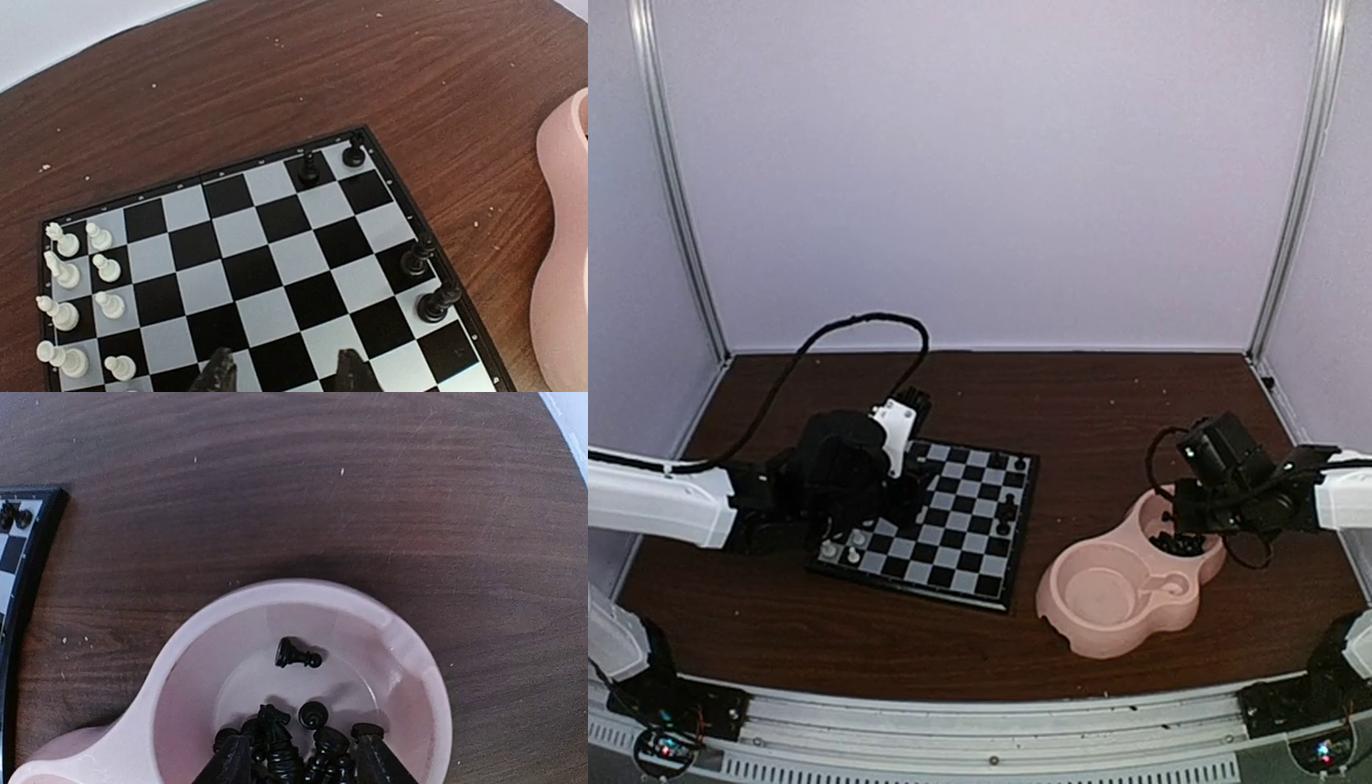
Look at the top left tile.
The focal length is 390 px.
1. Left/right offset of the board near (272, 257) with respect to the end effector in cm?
0.9 cm left.
